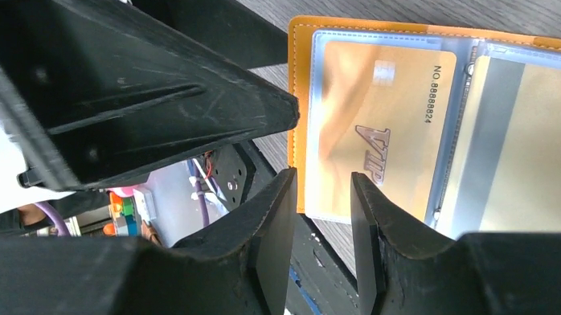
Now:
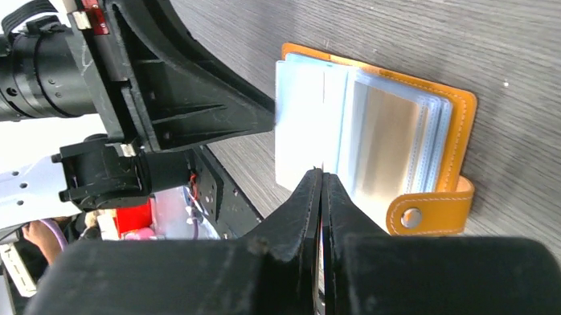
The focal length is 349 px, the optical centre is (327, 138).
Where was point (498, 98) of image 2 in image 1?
out of view
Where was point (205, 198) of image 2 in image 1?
[226, 184]
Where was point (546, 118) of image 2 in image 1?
out of view
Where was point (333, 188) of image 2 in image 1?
on the gripper
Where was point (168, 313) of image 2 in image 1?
on the gripper
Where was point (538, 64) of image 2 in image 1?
out of view
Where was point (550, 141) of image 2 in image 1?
out of view
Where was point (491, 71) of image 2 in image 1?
out of view
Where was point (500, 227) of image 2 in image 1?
out of view
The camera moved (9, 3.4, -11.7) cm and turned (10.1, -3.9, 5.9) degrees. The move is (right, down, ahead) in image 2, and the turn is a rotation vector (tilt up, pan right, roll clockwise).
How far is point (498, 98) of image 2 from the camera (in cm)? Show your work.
Match in image 1: out of view, so can't triangulate
Depth by eye ≈ 14.9 cm
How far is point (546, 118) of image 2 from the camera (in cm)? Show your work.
Match in image 1: out of view, so can't triangulate
Depth by eye ≈ 13.6 cm
